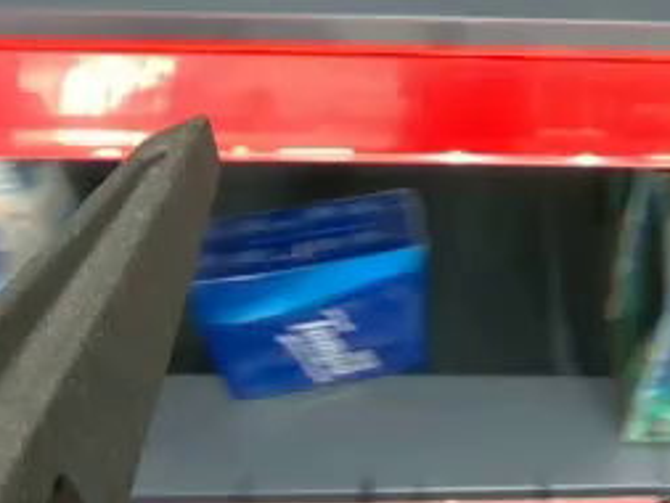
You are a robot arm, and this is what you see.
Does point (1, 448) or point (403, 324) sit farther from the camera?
Seen from the camera, of point (1, 448) and point (403, 324) the further one is point (403, 324).
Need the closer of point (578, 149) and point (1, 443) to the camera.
In the depth comparison of point (578, 149) and point (1, 443), the closer one is point (1, 443).
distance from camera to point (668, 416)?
In this image, the depth of point (668, 416) is roughly 0.591 metres.
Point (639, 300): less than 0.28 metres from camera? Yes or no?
no
